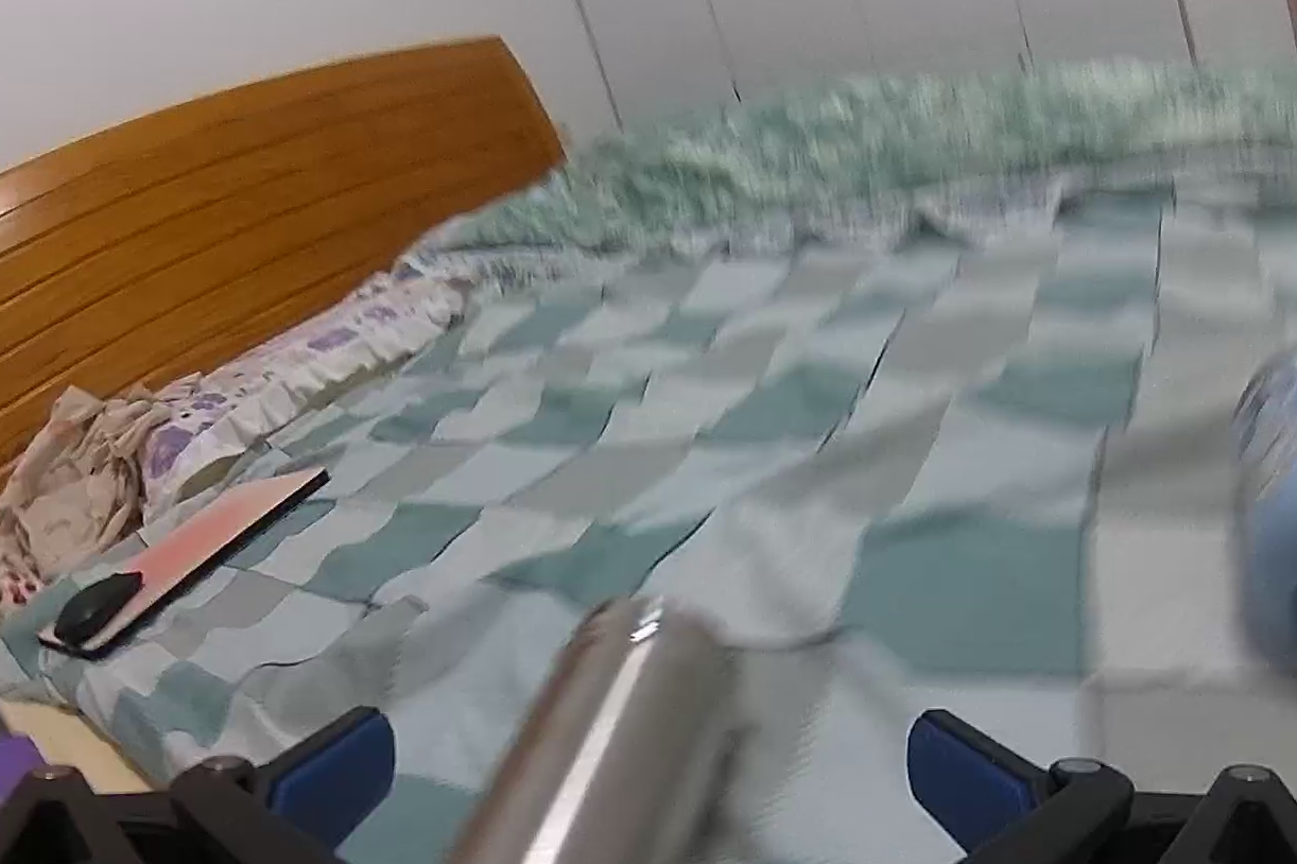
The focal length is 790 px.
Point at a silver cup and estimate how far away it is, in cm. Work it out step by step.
Position in the image: (610, 750)
Endpoints: (516, 737), (692, 836)
Apparent size = √((692 - 516)² + (836 - 737)²) = 202 px
True size ≈ 6.0 cm
Depth = focal length · true size / apparent size = 790 · 6.0 / 202 = 23.5 cm
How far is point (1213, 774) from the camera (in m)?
0.19
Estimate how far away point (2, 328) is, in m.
0.91
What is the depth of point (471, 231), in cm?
124.8
